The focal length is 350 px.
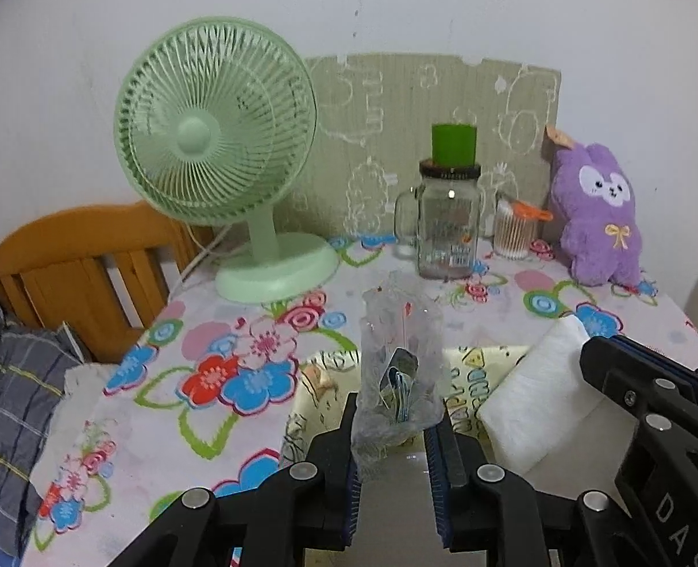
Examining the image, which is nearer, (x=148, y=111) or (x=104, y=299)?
(x=148, y=111)

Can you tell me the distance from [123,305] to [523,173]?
2.704 feet

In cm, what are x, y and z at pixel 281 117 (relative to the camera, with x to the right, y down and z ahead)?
(-6.3, -14.8, 28.8)

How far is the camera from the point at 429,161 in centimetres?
38.7

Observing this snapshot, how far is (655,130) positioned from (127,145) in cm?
74.8

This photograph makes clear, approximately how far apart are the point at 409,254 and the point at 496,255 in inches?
4.94

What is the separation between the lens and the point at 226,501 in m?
0.069

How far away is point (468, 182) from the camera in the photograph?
0.367 metres

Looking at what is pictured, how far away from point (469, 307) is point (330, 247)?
0.702ft

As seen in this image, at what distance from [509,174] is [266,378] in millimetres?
439

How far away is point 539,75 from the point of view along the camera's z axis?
1.293ft

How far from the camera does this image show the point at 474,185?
373 mm

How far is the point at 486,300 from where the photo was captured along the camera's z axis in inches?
14.97

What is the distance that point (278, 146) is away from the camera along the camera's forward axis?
303mm

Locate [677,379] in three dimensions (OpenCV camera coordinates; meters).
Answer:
(0.101, 0.028, 0.071)

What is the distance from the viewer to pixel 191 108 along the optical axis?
0.869ft

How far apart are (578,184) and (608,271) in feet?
0.411

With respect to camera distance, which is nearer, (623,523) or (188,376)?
(623,523)

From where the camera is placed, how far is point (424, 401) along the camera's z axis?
0.315ft

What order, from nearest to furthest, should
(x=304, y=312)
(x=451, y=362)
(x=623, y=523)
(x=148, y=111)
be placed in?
(x=623, y=523) < (x=451, y=362) < (x=148, y=111) < (x=304, y=312)

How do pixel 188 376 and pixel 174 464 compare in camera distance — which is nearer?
pixel 174 464

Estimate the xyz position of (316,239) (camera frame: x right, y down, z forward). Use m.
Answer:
(-0.047, -0.063, 0.507)

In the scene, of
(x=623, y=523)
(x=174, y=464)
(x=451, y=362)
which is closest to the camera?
(x=623, y=523)
